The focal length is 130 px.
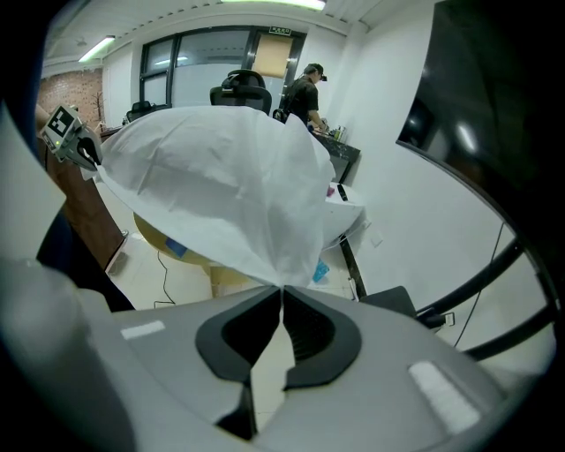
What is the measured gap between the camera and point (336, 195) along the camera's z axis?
1.003 metres

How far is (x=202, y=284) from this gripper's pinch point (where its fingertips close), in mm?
903

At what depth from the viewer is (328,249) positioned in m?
1.235

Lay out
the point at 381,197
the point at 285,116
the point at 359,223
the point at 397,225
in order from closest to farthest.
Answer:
the point at 397,225 → the point at 381,197 → the point at 359,223 → the point at 285,116

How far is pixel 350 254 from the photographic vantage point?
1129mm

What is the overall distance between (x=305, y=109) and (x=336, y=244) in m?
1.568

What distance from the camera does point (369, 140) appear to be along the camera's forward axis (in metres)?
1.022

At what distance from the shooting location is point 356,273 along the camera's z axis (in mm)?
997

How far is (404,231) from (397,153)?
56.5cm

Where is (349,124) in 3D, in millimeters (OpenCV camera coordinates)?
(838, -1240, 1373)

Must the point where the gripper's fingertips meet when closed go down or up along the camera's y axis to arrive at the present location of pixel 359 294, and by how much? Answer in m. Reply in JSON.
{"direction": "down", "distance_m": 0.521}

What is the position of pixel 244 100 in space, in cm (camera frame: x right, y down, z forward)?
(-22.1, -70.0, 59.6)

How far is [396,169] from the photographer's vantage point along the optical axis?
2.419 feet

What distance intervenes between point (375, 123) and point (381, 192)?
2.301 ft

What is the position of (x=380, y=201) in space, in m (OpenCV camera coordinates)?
(0.743, -0.149, 0.877)

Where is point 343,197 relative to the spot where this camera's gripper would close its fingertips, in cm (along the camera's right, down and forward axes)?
(48.4, -24.2, 88.2)

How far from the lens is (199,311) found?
5.9 centimetres

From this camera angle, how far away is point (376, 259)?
83.9 cm

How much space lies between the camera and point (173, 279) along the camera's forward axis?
0.707 metres

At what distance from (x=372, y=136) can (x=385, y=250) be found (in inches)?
40.29

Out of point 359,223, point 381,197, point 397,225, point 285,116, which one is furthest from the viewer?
point 285,116

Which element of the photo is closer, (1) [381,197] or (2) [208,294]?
(2) [208,294]

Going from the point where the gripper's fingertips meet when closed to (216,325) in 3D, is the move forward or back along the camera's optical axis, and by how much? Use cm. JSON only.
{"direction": "back", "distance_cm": 5.4}

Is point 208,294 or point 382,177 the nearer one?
point 208,294

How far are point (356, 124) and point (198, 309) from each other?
6.144 feet

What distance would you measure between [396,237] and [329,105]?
206.5 cm
